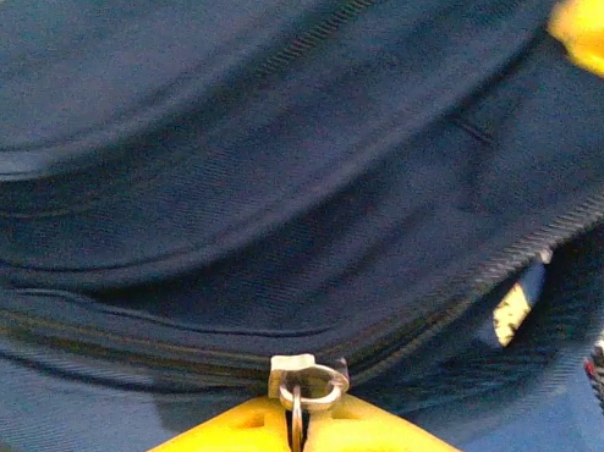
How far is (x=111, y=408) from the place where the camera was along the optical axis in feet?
0.368

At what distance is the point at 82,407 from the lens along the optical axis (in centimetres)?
11.2

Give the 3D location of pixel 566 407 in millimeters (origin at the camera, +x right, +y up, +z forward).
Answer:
(115, -79, 206)

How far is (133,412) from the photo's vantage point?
0.112 meters

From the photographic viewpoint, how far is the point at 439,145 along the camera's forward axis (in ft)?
0.393

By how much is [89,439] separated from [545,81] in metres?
0.138

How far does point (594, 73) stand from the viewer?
10.9cm

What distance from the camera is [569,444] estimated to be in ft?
0.666

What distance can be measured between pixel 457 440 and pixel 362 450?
0.220ft

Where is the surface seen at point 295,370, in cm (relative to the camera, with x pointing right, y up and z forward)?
(-0.1, -2.7, 8.7)

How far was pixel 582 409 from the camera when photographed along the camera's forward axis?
0.207m

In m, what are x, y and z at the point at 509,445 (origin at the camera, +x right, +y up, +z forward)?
(0.087, -0.092, 0.197)

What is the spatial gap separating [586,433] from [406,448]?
0.184 meters

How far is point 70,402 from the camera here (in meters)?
0.112

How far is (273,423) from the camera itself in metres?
0.077

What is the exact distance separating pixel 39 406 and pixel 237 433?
66 mm
